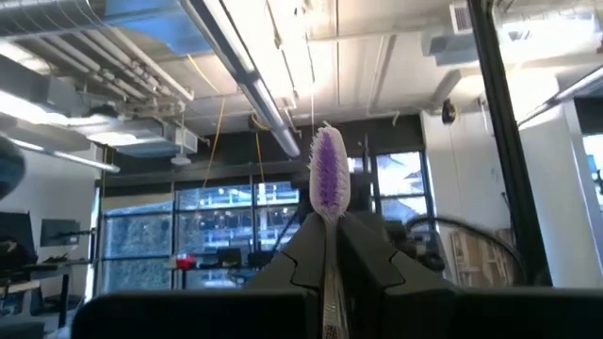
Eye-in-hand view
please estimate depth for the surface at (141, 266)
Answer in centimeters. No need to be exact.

About 470 centimeters.

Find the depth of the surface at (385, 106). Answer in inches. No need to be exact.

The camera is 172 inches from the surface at (385, 106).

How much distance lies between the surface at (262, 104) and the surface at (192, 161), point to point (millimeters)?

About 2730 millimeters apart.

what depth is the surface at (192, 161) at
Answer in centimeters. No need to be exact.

About 489 centimeters.

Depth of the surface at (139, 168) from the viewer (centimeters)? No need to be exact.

It's roughly 501 centimeters from the lens.

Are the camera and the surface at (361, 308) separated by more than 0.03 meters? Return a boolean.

true

